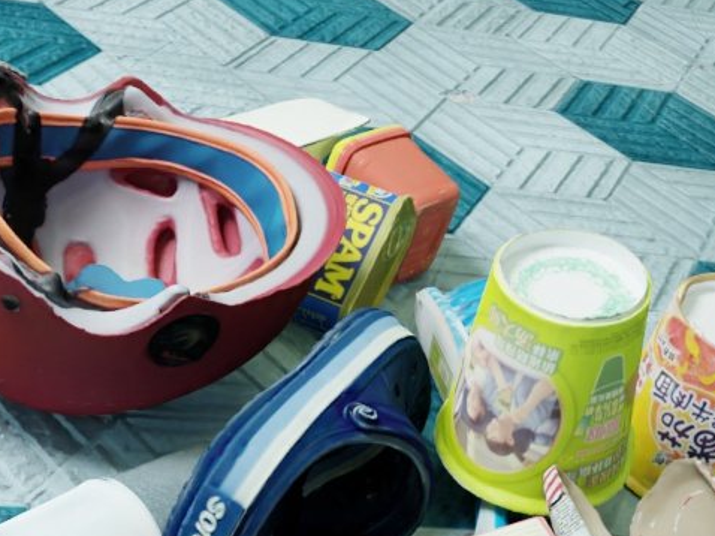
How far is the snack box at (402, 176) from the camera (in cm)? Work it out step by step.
Endpoints: (345, 137), (425, 272)
True span ≈ 10.9 cm
Span in pixels = √((425 − 345)² + (272 − 137)²) = 157 px
Focal length ≈ 1370 px
Distance = focal length × true span ÷ span in pixels = 1370 × 10.9 ÷ 157 = 95.1 cm
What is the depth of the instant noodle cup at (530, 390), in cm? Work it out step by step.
Endpoints: (542, 231), (542, 514)
True span ≈ 15.0 cm
Span in pixels = 514 − 231 = 283 px
Distance = focal length × true span ÷ span in pixels = 1370 × 15.0 ÷ 283 = 72.6 cm
